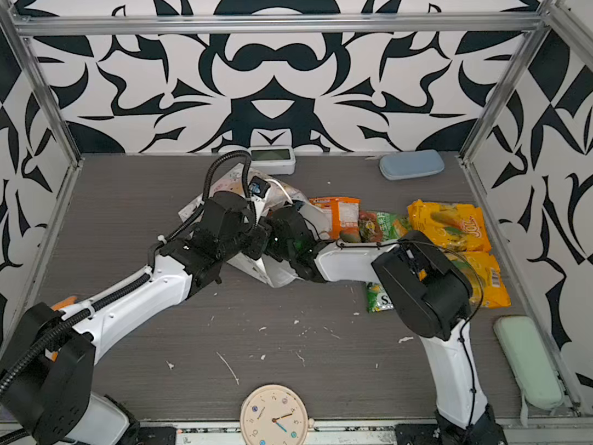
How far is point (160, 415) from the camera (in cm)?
80.2
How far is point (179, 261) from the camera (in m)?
0.599
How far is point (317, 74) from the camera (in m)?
1.076
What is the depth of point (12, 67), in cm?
100.0
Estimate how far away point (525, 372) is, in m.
0.808
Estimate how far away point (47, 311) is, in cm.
45.8
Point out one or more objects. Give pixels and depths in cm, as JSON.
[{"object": "white digital clock", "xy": [279, 159], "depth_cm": 125.3}, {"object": "blue-grey glasses case", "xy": [393, 166], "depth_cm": 117.5}, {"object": "pale green glasses case", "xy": [536, 371], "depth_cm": 81.3}]
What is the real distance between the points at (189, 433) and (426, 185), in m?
0.881
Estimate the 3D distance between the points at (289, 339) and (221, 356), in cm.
15.0
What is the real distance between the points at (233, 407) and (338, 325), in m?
0.278
